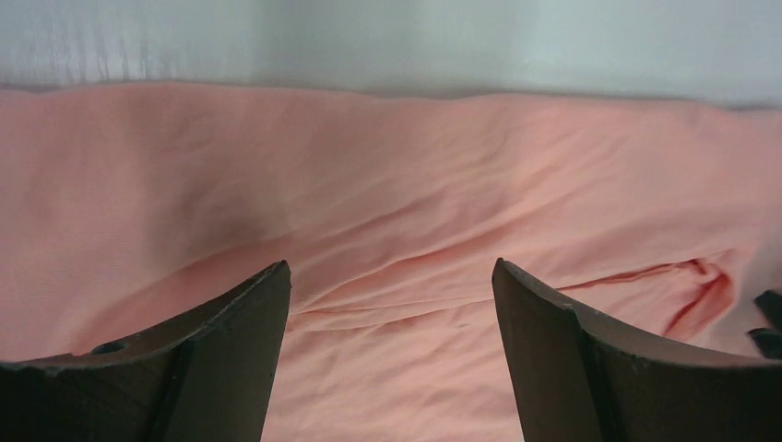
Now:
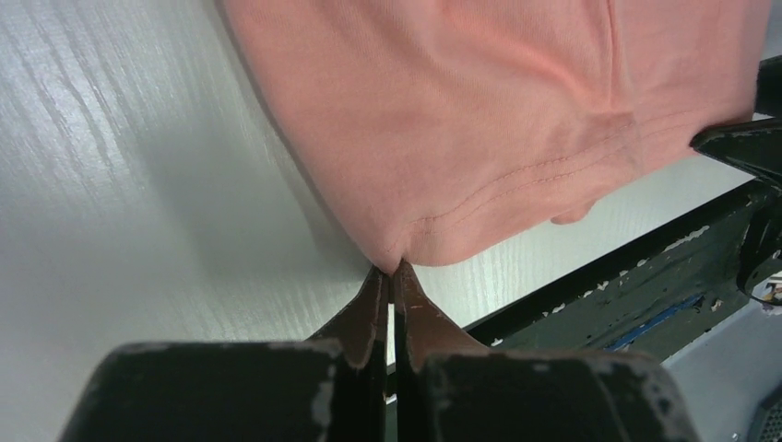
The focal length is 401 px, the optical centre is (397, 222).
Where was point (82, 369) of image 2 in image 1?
out of view
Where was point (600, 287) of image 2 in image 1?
out of view
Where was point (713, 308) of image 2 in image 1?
out of view
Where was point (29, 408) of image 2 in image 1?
out of view
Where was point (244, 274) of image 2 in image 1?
out of view
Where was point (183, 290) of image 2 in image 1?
out of view
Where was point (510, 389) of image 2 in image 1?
on the gripper
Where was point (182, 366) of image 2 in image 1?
on the gripper
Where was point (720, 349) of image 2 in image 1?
out of view
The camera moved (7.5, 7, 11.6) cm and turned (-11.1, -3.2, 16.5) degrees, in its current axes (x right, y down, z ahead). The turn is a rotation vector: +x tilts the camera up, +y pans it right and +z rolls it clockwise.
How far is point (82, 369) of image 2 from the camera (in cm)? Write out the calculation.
Same point in image 1: out of view, so can't triangulate
Depth by eye ≈ 11.8 cm
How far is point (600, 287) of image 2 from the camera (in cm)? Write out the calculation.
Same point in image 1: out of view, so can't triangulate
Depth by eye ≈ 22.7 cm
